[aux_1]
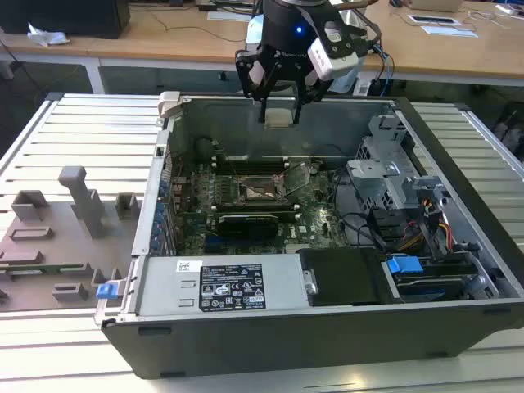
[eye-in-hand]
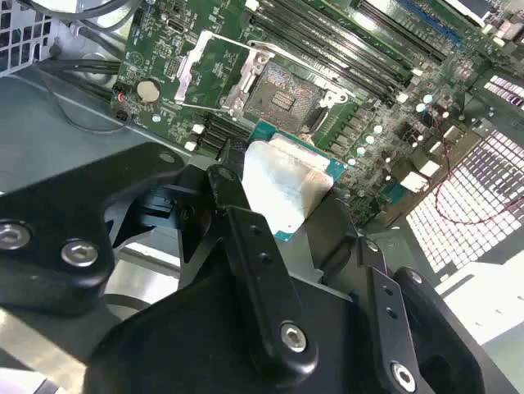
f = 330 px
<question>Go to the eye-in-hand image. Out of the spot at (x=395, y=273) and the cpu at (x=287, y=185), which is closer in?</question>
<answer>spot at (x=395, y=273)</answer>
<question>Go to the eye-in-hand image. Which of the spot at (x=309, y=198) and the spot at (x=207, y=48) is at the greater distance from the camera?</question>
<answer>spot at (x=207, y=48)</answer>
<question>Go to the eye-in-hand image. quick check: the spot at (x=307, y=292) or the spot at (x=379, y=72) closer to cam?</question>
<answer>spot at (x=307, y=292)</answer>
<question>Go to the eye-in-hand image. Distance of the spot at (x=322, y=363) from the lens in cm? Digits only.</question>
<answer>6.8</answer>
